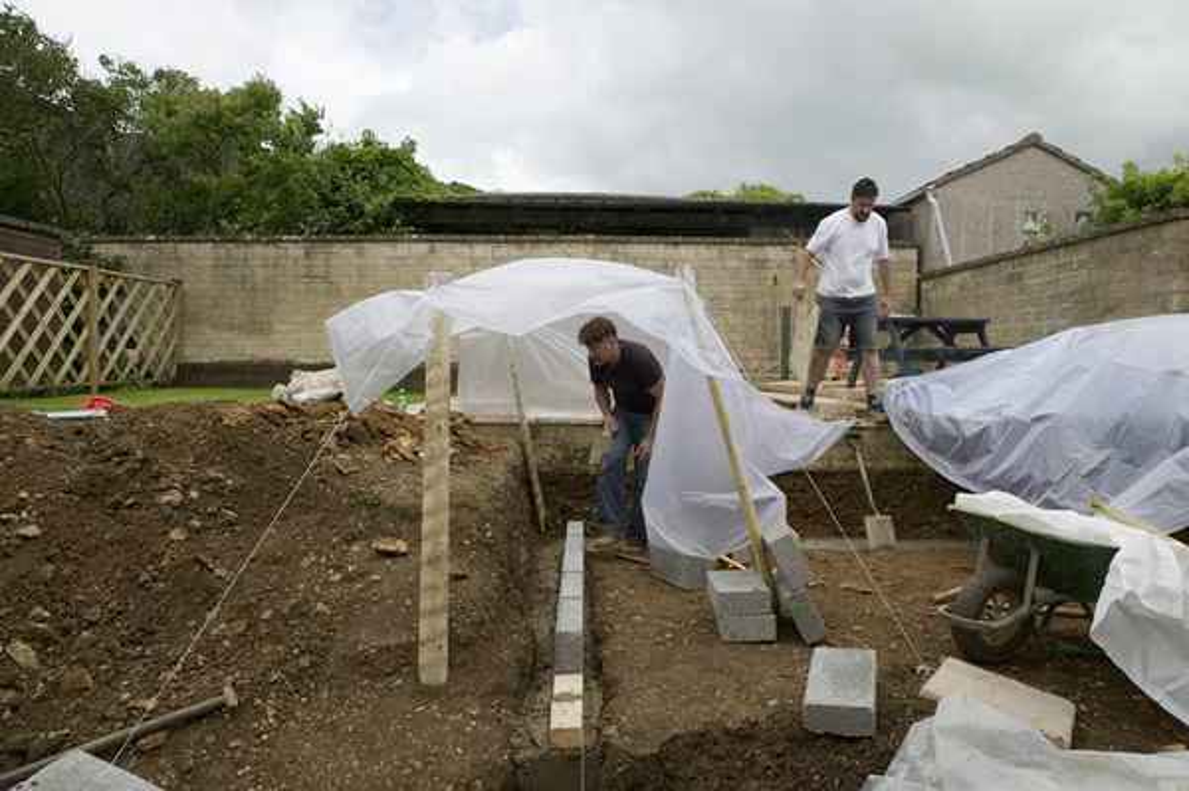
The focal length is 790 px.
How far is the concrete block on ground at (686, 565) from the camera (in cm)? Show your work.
Opposite edges: (648, 547), (714, 566)
True span ~ 39.0 cm
Apparent span = sqrt((714 - 648)**2 + (566 - 547)**2) = 69 px
Depth = focal length * true span / apparent span = 790 * 39.0 / 69 = 446.5 cm
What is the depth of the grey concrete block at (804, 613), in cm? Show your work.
Opposite edges: (783, 582), (811, 645)
True span ~ 31.9 cm
Apparent span = sqrt((811 - 783)**2 + (645 - 582)**2) = 69 px
Depth = focal length * true span / apparent span = 790 * 31.9 / 69 = 365.2 cm
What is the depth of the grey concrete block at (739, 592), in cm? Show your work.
Opposite edges: (707, 592), (771, 593)
True span ~ 29.6 cm
Apparent span = sqrt((771 - 707)**2 + (593 - 592)**2) = 64 px
Depth = focal length * true span / apparent span = 790 * 29.6 / 64 = 365.4 cm
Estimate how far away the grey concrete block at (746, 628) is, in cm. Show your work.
Opposite edges: (717, 630), (777, 628)
True span ~ 27.6 cm
Apparent span = sqrt((777 - 717)**2 + (630 - 628)**2) = 60 px
Depth = focal length * true span / apparent span = 790 * 27.6 / 60 = 363.4 cm
